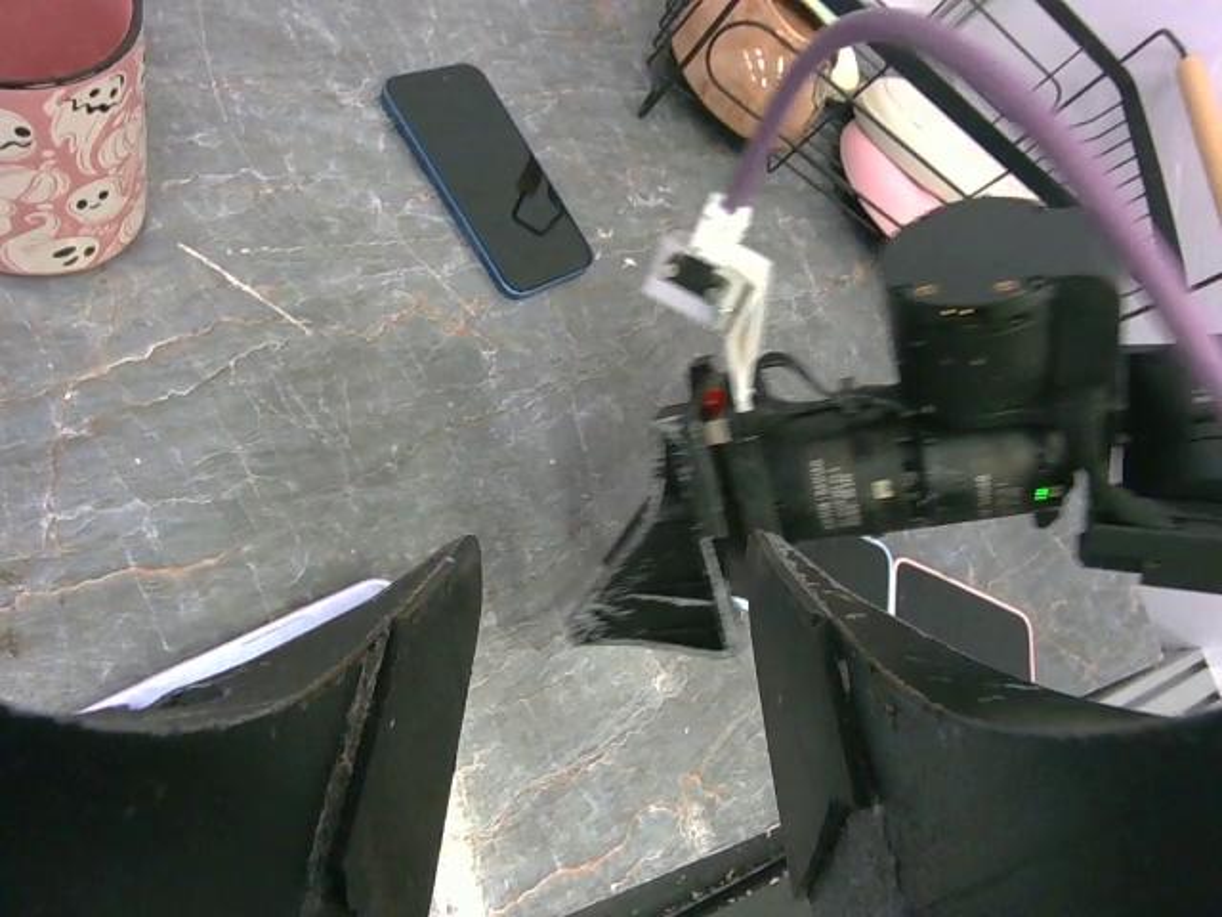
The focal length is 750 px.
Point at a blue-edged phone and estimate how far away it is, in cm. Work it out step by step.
Pixel: (489, 178)
Edge pixels: (421, 71), (554, 283)
Span in the image = sqrt((554 - 421)^2 + (283 - 71)^2) = 250 px
Actual span: about 14.8 cm
Distance from the camera = focal length * actual span / span in the image = 750 * 14.8 / 250 = 44.4 cm
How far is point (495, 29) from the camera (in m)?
0.491
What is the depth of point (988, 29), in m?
0.799
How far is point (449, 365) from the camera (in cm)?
39.9
